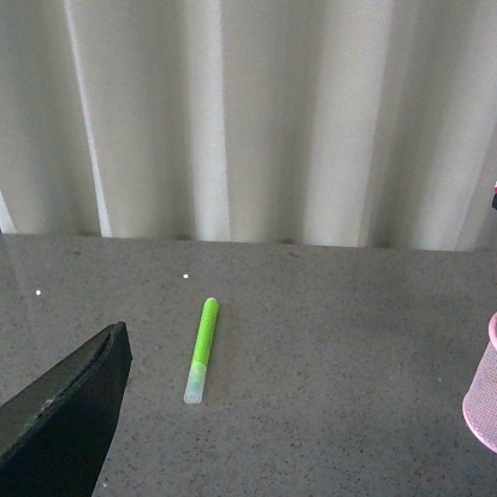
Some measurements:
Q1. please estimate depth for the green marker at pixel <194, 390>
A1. 43.2cm

